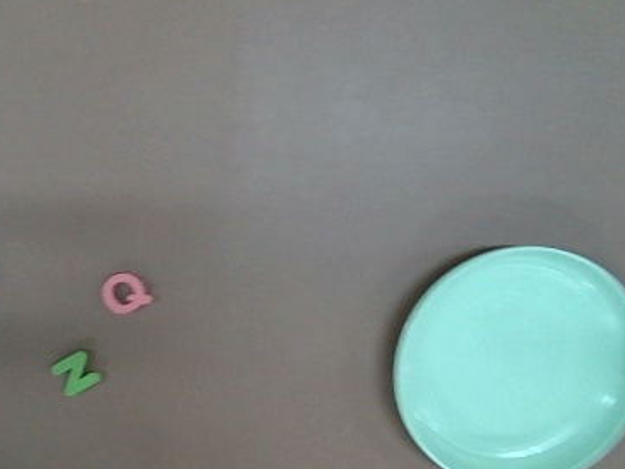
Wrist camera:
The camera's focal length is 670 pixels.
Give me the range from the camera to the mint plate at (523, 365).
56.0cm or so.
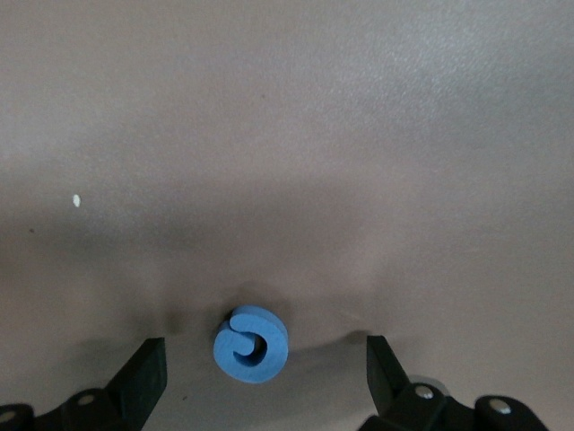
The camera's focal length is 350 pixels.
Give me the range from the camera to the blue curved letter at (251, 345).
14.6cm or so.
